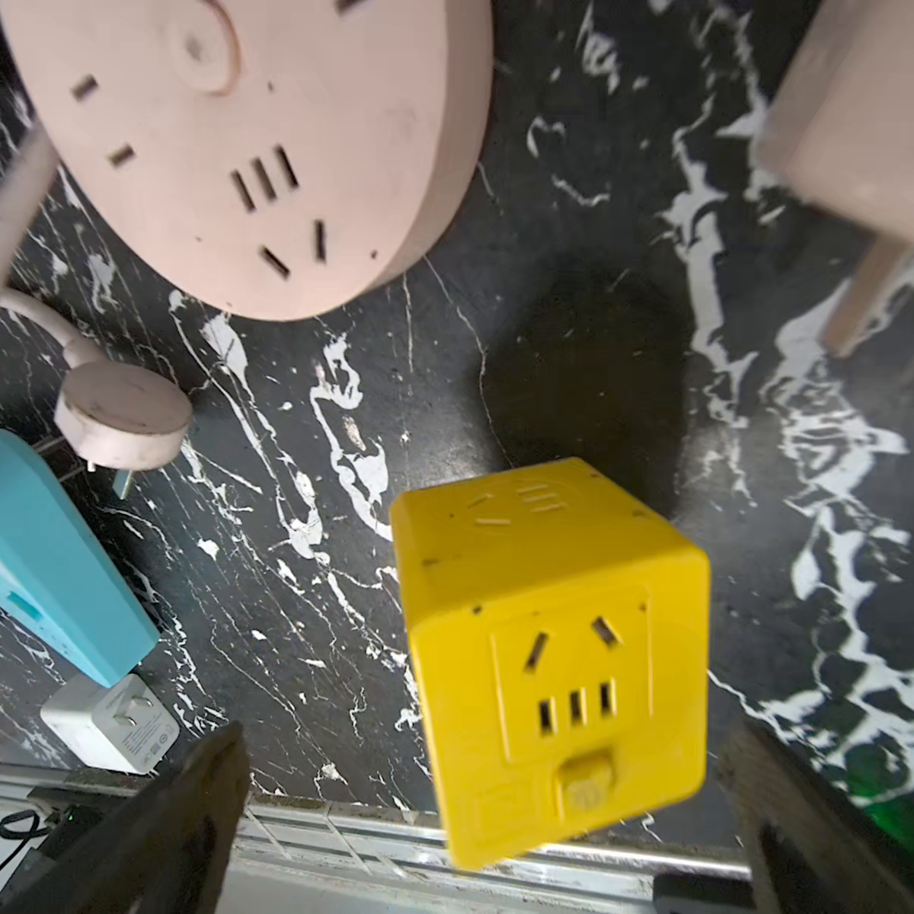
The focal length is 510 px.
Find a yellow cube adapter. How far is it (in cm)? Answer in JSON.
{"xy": [553, 585], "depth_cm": 9.2}
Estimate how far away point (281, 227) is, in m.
0.11
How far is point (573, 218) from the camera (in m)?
0.12
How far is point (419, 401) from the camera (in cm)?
16.0
